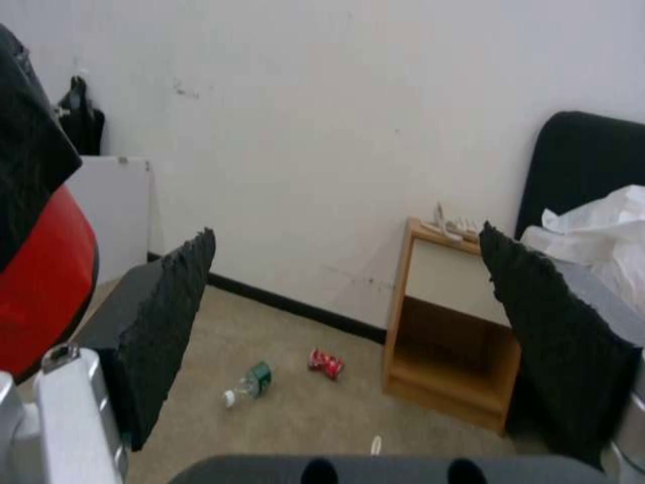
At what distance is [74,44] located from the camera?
1.604m

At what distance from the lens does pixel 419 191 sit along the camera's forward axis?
136.7cm

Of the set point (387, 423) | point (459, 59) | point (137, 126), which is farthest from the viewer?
point (137, 126)

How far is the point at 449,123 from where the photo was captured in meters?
1.311

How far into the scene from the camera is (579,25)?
118.1 cm

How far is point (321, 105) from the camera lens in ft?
4.607

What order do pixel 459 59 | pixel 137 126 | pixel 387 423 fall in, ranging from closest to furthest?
pixel 387 423 < pixel 459 59 < pixel 137 126

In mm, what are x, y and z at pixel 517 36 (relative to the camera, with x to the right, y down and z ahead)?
(727, -567, 1223)

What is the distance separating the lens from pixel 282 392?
1053 mm

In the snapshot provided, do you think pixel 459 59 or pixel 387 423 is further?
pixel 459 59

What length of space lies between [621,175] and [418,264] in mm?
798

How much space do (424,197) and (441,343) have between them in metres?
0.457

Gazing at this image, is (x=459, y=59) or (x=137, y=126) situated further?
(x=137, y=126)

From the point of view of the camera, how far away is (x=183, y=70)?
1511 millimetres

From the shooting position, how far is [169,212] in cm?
160.6

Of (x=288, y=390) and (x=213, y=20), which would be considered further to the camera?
(x=213, y=20)

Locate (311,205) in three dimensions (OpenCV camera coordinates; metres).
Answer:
(-0.047, -0.115, 1.464)

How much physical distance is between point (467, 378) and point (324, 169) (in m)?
0.835

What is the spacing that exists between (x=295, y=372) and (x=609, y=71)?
1.383 m

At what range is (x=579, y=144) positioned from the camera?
1.196 m

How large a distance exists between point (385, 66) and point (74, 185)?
122.5 cm

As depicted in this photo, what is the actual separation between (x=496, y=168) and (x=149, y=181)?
1.551m

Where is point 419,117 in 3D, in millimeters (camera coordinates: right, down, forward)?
(394, -369, 1331)
